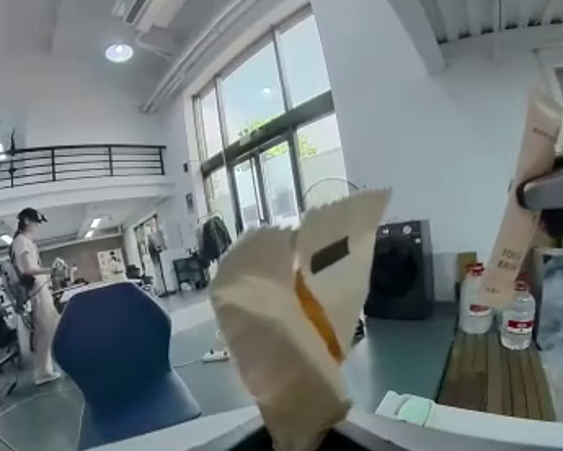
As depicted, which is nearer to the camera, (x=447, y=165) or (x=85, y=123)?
(x=447, y=165)

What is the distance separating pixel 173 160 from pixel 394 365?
6195mm

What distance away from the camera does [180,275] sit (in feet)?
18.460

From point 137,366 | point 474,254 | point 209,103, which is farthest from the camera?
point 209,103

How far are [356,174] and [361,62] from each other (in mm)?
1398

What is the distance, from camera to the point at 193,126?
5565 mm

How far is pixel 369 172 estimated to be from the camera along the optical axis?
2891 millimetres

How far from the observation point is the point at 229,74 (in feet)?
15.996

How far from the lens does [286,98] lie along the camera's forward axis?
12.904 ft

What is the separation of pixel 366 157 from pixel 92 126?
5.888m

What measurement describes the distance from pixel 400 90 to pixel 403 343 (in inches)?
104.19

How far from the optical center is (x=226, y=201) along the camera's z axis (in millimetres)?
5195

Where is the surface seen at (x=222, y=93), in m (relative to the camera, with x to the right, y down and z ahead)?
(-1.214, -2.791, 5.043)

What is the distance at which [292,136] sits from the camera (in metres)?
3.917

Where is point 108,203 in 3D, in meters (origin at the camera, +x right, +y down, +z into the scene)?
(-4.368, -0.732, 5.679)

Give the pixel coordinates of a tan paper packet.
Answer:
(292, 314)

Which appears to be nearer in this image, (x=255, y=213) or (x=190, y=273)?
(x=255, y=213)

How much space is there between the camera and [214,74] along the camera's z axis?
5.085 meters
